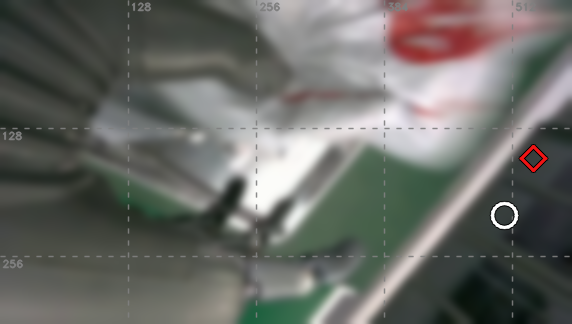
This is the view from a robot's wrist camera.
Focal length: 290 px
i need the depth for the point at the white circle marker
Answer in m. about 2.06 meters
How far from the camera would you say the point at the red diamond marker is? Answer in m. about 2.12 meters
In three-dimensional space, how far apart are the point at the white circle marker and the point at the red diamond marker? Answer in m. about 0.49 meters
